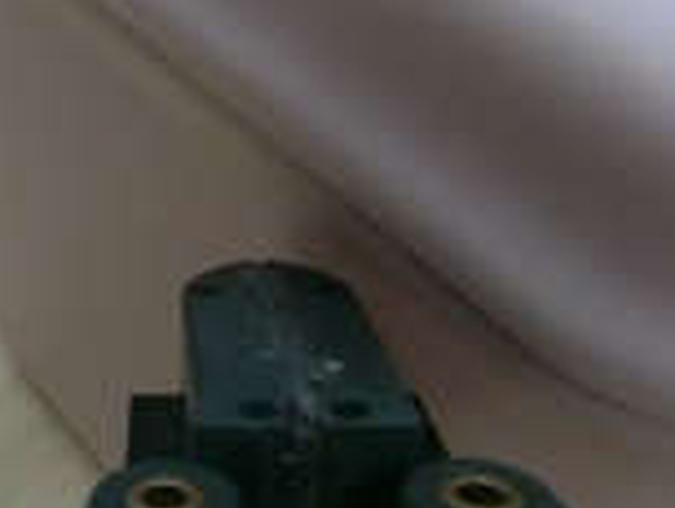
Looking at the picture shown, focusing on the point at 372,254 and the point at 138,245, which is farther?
the point at 138,245

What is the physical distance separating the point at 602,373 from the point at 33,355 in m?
0.156

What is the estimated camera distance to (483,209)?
0.084 metres

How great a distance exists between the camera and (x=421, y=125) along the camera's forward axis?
0.280ft

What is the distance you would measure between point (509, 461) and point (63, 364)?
0.412 ft

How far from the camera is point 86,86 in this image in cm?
13.7

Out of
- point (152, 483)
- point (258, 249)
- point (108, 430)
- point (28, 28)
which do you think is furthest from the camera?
point (108, 430)

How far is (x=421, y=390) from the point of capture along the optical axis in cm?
10.2

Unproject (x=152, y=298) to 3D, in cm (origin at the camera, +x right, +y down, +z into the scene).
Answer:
(-3.2, 0.7, 16.0)

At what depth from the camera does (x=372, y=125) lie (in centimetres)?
8.8

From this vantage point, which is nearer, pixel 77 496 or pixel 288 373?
pixel 288 373

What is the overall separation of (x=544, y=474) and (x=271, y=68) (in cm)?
4.7

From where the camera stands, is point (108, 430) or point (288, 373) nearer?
point (288, 373)

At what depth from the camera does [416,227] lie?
88mm

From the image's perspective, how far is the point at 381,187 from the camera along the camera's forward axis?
0.292 feet

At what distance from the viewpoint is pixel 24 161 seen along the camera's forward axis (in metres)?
0.170

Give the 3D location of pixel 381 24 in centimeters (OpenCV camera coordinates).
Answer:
(0.3, -2.0, 8.4)

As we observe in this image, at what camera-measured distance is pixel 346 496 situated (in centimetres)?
7.9

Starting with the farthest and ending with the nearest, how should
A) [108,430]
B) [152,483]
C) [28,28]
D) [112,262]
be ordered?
1. [108,430]
2. [112,262]
3. [28,28]
4. [152,483]

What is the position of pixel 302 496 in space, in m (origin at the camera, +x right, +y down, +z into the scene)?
(-0.003, 0.020, 0.079)

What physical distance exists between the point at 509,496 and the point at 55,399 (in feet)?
0.514

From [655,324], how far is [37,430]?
16.3 centimetres
